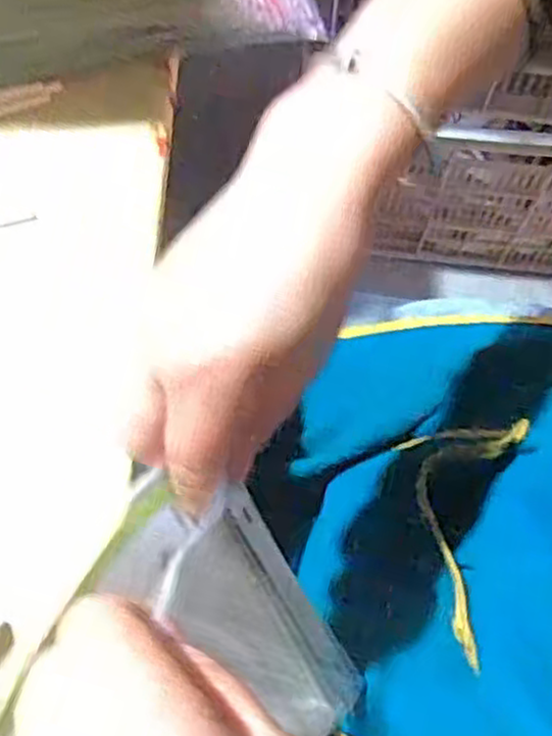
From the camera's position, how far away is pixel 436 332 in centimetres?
52.9

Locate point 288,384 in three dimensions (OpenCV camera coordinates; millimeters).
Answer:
(3, 5, 267)

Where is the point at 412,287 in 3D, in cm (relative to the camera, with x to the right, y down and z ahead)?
(21.7, -13.5, 121.6)

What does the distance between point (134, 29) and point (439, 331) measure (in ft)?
0.919

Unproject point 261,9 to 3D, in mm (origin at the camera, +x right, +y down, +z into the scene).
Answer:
(-9, -203, 412)

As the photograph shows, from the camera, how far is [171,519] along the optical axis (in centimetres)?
30.8

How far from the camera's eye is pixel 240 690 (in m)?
0.224

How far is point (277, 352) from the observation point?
25.8 centimetres

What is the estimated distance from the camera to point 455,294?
3.936ft

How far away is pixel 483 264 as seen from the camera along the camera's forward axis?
3.889ft

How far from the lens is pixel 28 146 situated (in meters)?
0.400

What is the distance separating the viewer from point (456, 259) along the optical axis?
1.184m

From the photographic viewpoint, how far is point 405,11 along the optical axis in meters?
0.286

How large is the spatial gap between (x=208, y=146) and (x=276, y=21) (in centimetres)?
28.1
